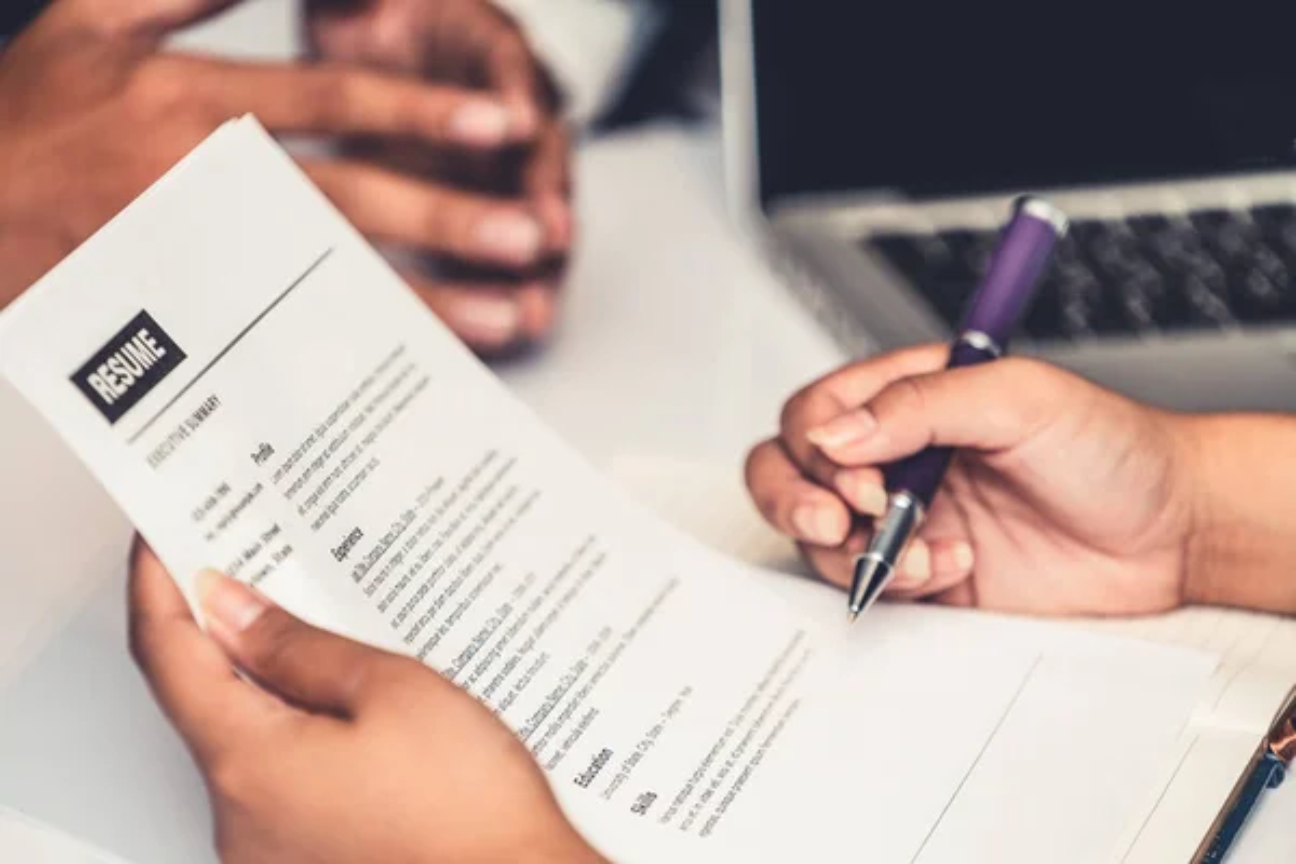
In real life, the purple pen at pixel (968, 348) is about 130mm long.
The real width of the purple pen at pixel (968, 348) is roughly 14mm.
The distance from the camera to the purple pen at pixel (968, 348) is 585mm.
